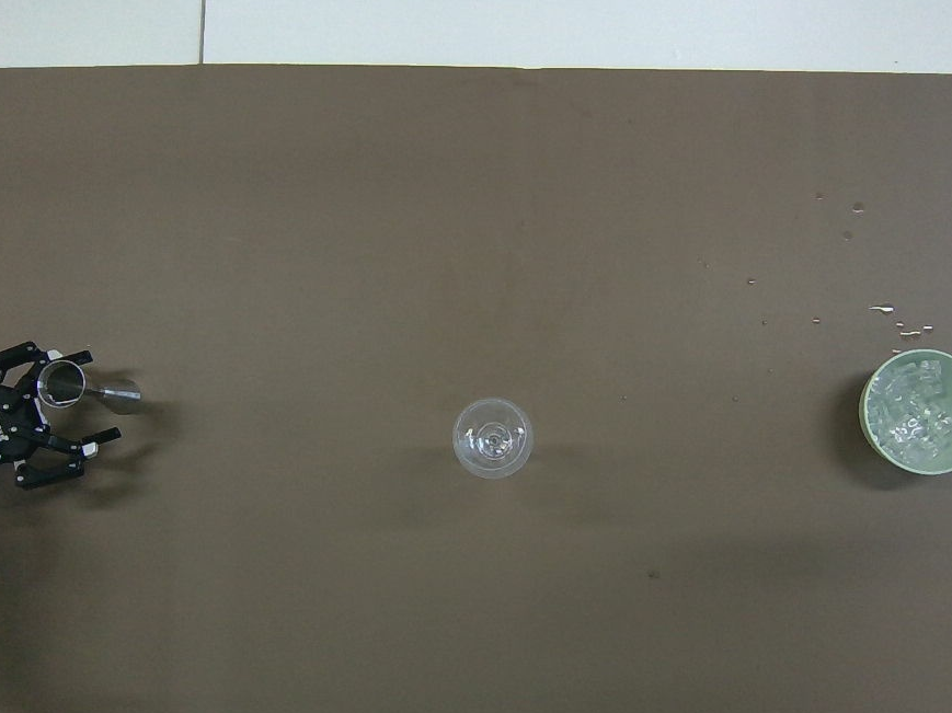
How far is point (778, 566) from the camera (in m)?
0.837
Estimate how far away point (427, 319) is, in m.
0.867
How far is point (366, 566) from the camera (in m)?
0.839
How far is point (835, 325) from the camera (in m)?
0.868
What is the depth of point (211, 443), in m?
0.847
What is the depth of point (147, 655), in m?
0.815
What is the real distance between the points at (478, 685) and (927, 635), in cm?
49.5
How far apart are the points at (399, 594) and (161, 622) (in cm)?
25.8
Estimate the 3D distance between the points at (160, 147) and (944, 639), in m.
1.055
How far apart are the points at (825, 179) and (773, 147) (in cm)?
7.1
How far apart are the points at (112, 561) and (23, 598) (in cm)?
10.1
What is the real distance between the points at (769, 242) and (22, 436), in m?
0.833
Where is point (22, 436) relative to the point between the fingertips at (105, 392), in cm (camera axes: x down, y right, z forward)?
4.4, -5.6, -5.2
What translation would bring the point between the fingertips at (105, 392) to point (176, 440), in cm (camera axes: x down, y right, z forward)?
5.5, 6.1, 3.4
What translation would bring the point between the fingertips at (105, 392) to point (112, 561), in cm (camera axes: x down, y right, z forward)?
18.8, -0.7, 2.6
